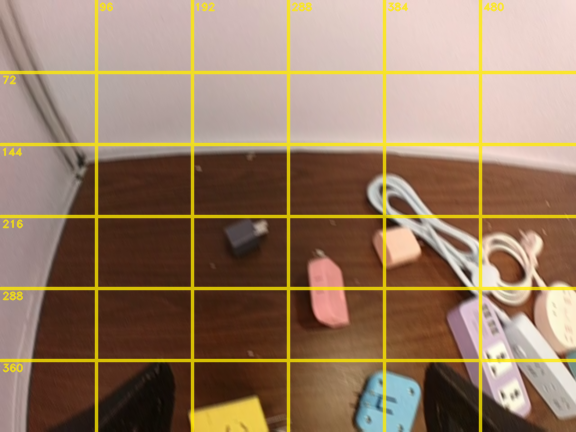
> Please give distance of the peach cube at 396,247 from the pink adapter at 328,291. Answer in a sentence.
A string stretched from the peach cube at 396,247 to the pink adapter at 328,291 would measure 0.112m.
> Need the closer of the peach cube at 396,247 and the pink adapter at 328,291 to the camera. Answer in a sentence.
Of the peach cube at 396,247 and the pink adapter at 328,291, nearest the camera position is the pink adapter.
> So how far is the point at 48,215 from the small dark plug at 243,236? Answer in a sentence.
The actual distance between the point at 48,215 and the small dark plug at 243,236 is close to 0.313m.
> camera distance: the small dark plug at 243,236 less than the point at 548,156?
yes
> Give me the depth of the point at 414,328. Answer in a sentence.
From where the picture was taken, the point at 414,328 is about 0.315m away.
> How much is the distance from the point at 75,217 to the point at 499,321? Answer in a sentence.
The estimated distance from the point at 499,321 to the point at 75,217 is 0.590m.
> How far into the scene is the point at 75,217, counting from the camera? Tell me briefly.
The point at 75,217 sits 0.359m from the camera.
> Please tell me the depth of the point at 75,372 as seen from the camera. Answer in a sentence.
The point at 75,372 has a depth from the camera of 0.249m.
